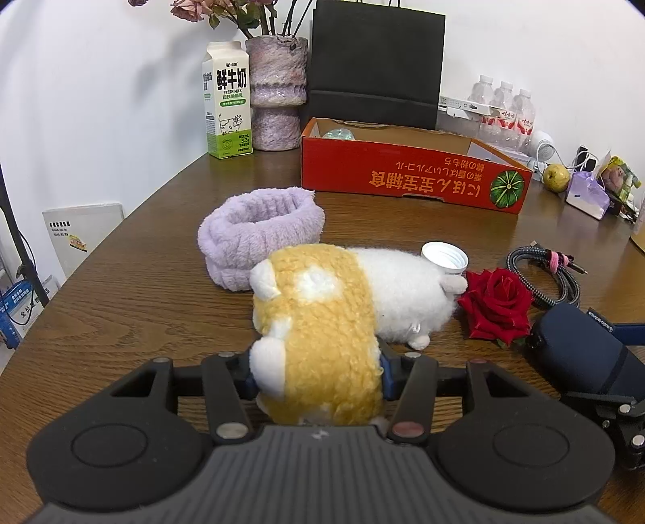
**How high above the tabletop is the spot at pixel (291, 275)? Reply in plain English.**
Relative to the tabletop, the height of the spot at pixel (291, 275) is 0.059 m.

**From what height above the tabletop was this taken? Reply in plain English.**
The lens's height over the tabletop is 0.138 m.

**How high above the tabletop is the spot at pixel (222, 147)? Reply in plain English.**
Measured up from the tabletop, the spot at pixel (222, 147) is at 0.024 m.

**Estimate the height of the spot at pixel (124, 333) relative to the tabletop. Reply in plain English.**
Relative to the tabletop, the height of the spot at pixel (124, 333) is 0.000 m.

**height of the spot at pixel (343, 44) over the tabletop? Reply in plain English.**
Measured up from the tabletop, the spot at pixel (343, 44) is at 0.227 m.

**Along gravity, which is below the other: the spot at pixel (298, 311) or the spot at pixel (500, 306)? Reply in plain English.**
Of the spot at pixel (298, 311) and the spot at pixel (500, 306), the spot at pixel (500, 306) is lower.

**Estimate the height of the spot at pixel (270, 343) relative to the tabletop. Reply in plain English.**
The spot at pixel (270, 343) is 0.054 m above the tabletop.

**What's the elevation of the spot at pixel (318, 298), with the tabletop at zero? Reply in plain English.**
Measured up from the tabletop, the spot at pixel (318, 298) is at 0.055 m.

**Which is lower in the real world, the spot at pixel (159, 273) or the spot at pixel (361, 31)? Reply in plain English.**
The one that's lower is the spot at pixel (159, 273).

